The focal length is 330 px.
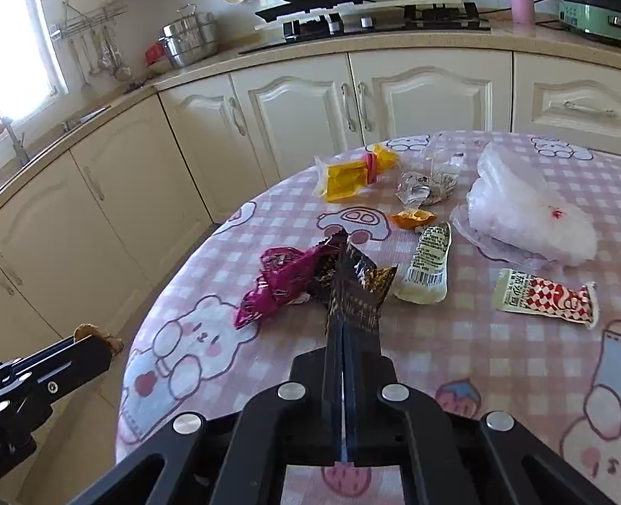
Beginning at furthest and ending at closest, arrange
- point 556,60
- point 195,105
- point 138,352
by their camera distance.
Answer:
point 195,105 > point 556,60 > point 138,352

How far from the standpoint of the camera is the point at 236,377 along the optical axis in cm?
20.0

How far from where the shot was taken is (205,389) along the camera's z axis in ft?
0.648

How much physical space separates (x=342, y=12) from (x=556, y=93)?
0.616 m

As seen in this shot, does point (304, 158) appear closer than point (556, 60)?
No

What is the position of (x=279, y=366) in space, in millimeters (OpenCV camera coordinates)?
(-20, 71, 200)

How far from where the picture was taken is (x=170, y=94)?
3.551ft

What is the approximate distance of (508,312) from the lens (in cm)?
18.3

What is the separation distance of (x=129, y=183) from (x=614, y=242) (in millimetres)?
1323

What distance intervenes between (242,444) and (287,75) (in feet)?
3.108

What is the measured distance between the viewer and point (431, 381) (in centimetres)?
16.8

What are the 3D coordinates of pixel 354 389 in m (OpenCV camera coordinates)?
(0.011, 0.037, 0.084)

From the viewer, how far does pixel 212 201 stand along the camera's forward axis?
4.691ft

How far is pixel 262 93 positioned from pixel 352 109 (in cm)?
29.2

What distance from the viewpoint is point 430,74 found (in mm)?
667

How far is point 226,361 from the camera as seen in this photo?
0.211 m

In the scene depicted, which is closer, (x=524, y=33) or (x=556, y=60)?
(x=556, y=60)

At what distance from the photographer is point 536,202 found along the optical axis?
0.605ft

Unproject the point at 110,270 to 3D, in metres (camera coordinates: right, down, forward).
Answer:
(-0.750, 0.072, 1.087)

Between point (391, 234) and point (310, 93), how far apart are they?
73.2 cm

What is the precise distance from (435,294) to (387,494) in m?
0.126

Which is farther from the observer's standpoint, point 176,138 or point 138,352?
point 176,138

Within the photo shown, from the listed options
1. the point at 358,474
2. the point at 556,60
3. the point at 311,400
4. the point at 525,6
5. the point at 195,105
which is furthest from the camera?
the point at 195,105
